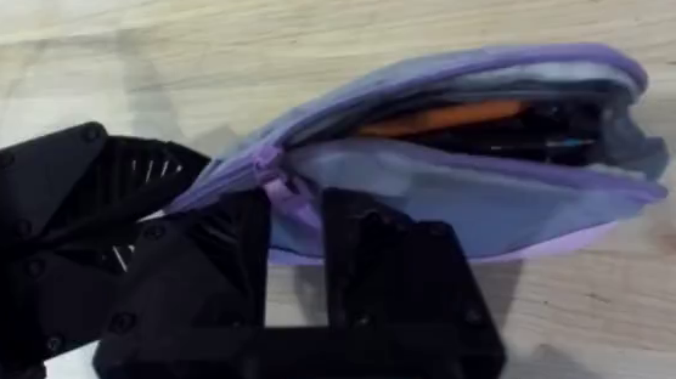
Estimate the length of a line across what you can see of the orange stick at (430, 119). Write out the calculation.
Actual span ≈ 7.6 cm
Endpoints: (357, 133), (527, 102)
Apparent span = √((527 − 357)² + (133 − 102)²) = 173 px
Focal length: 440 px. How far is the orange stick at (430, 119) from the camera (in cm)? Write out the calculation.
Depth = focal length × actual span / apparent span = 440 × 7.6 / 173 = 19.3 cm
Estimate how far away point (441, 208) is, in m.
0.20
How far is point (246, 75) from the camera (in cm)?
29.3
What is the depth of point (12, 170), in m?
0.18
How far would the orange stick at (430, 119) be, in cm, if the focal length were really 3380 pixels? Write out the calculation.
Depth = focal length × actual span / apparent span = 3380 × 7.6 / 173 = 148.5 cm
